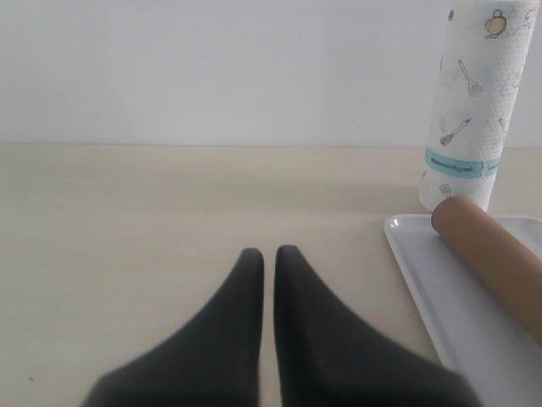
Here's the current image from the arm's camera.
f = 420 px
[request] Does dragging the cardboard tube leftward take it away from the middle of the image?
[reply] no
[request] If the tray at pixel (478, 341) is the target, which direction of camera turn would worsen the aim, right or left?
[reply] left
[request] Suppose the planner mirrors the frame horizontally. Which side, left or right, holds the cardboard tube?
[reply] left
